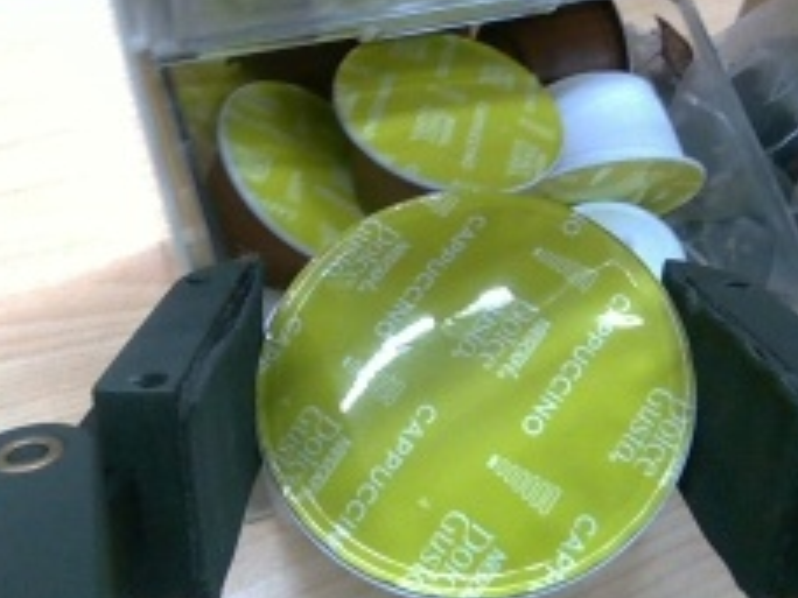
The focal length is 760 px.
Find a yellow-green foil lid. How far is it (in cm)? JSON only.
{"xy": [477, 382], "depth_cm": 8.5}
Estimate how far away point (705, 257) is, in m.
0.209
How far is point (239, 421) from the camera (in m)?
0.087
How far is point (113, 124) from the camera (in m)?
0.330
